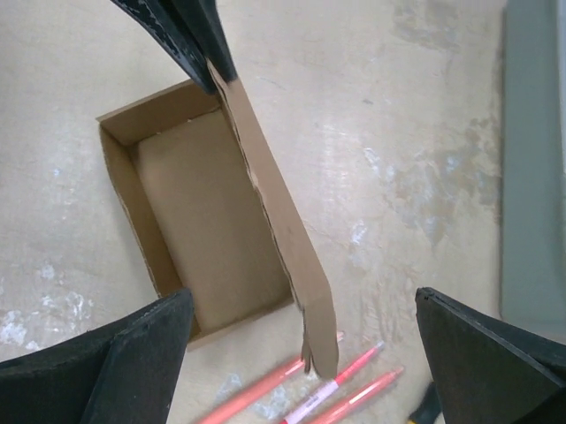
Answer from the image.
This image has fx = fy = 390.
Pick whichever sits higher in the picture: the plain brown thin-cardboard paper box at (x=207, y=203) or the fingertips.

the plain brown thin-cardboard paper box at (x=207, y=203)

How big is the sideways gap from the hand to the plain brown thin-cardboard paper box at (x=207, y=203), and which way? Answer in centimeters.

left by 8.4

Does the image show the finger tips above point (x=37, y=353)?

yes

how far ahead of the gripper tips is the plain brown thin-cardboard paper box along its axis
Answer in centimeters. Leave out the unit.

14.9

